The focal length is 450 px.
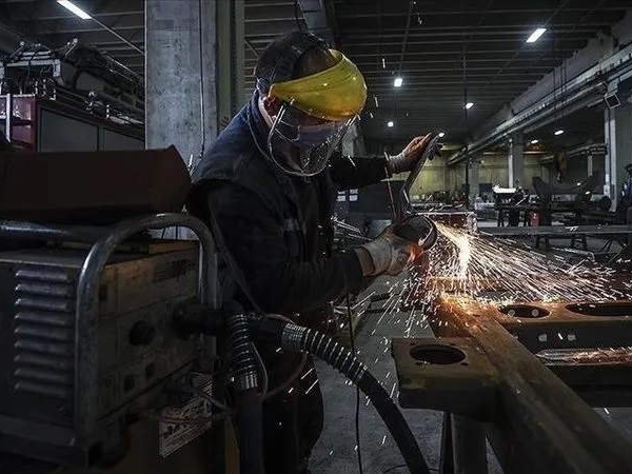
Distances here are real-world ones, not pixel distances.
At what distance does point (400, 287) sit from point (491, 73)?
281 inches

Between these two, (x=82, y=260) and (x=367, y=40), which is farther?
(x=367, y=40)

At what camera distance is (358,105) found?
5.00 ft

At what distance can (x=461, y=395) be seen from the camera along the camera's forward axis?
90 cm

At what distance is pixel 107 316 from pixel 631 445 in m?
0.91

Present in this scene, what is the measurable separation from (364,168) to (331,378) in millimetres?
1823

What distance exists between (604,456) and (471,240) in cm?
215

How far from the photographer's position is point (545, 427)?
2.23 feet

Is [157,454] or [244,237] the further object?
[244,237]

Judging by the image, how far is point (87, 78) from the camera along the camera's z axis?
584cm

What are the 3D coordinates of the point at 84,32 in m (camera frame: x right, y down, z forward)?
(-4.00, -3.57, 8.23)

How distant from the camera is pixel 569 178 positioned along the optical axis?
2611 cm

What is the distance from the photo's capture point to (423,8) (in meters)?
6.87

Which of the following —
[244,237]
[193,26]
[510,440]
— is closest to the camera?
[510,440]

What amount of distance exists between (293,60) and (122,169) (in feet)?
2.44

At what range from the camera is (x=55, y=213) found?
1.01m

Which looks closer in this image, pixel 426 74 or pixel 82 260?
pixel 82 260

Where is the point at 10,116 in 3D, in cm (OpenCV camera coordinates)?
(-284, -113, 446)

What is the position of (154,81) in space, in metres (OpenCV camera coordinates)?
(-1.19, -1.15, 3.45)

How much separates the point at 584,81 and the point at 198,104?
8871 mm

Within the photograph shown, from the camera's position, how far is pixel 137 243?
3.48 ft

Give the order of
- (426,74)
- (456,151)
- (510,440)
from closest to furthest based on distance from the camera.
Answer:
(510,440), (426,74), (456,151)

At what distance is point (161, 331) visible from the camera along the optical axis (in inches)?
41.6
